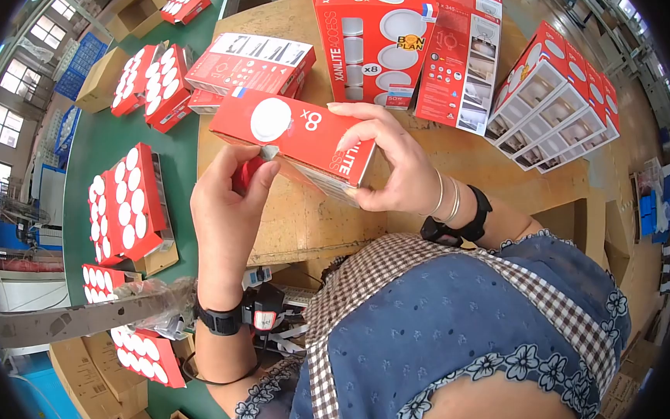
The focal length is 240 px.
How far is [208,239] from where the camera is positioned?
0.610ft

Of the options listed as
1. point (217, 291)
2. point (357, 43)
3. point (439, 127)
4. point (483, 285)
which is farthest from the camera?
point (439, 127)

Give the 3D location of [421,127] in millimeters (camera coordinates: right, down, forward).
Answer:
(213, -200, 532)

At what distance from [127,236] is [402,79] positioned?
2.707 ft

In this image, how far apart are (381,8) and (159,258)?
2.723 feet

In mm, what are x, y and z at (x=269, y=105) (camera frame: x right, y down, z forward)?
(-68, -110, 227)

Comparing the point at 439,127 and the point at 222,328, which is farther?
the point at 439,127

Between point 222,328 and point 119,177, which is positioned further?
point 119,177

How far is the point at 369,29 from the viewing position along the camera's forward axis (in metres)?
0.289

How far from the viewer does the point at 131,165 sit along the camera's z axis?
521mm

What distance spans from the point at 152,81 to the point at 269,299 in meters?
0.849

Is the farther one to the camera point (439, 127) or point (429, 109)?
point (439, 127)

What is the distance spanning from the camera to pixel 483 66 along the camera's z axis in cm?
39.5

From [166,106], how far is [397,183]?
0.722 m

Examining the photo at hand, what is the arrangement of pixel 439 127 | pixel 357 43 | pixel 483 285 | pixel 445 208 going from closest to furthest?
1. pixel 483 285
2. pixel 445 208
3. pixel 357 43
4. pixel 439 127

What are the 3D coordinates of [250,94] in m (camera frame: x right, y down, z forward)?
(-0.093, -0.128, 0.231)

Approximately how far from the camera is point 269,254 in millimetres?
528

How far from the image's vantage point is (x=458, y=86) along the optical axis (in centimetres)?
43.1

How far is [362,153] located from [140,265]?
80.5 cm

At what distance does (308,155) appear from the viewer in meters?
0.221

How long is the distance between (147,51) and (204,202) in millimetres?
1077

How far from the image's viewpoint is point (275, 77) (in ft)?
1.474

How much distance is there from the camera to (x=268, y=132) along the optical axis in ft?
0.739
